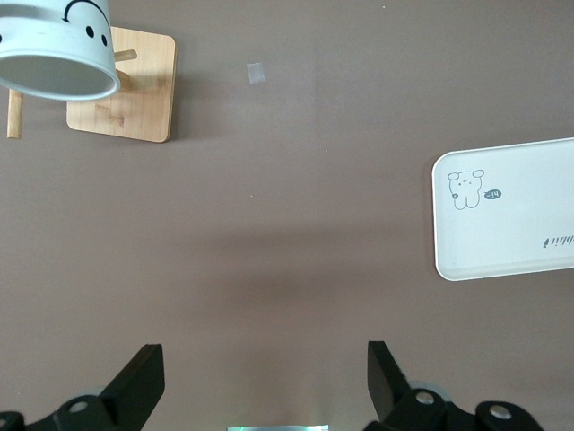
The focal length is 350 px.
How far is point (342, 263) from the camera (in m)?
0.594
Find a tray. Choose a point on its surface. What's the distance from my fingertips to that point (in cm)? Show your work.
Where the fingertips would meet: pixel (268, 350), depth ≈ 16.4 cm
Tray: pixel (503, 199), depth ≈ 57.2 cm
Ahead = object depth − fingertip depth = 57.2 − 16.4 = 40.8 cm
Right of the fingertips ≈ 36.5 cm
Down from the fingertips ≈ -9.5 cm
Distance = √(ahead² + right² + down²) = √(40.8² + 36.5² + (-9.5)²) = 55.6 cm
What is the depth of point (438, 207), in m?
0.574
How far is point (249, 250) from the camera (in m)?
0.590
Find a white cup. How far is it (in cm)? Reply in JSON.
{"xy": [56, 49], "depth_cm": 26.0}
